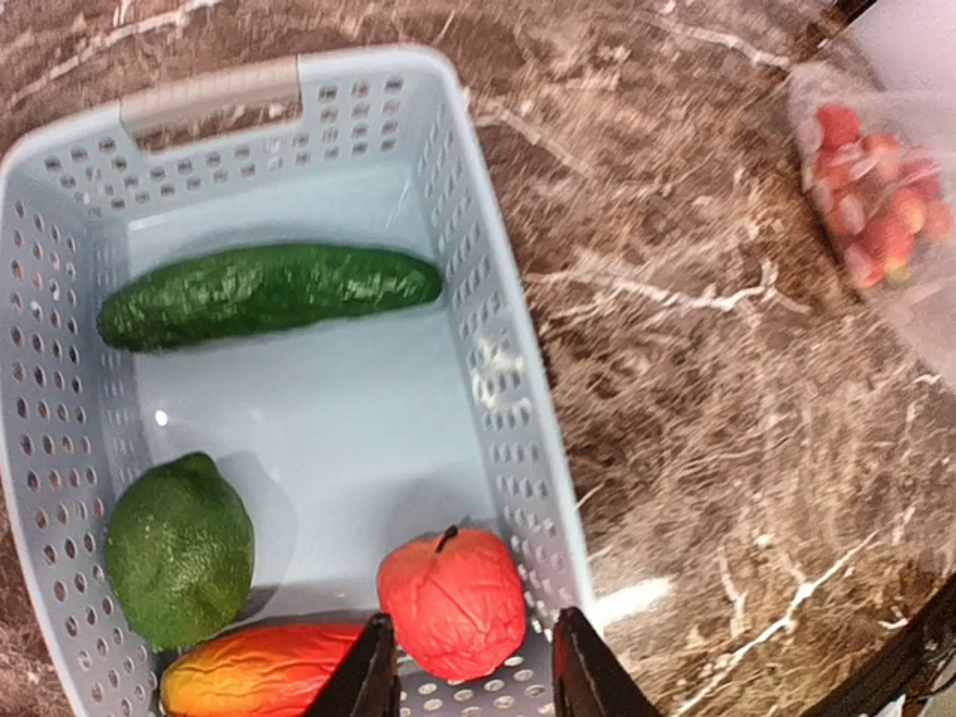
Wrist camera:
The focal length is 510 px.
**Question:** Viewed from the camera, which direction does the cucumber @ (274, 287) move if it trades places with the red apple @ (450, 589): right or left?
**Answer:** right

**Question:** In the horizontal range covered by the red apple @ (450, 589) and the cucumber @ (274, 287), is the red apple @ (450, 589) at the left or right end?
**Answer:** right

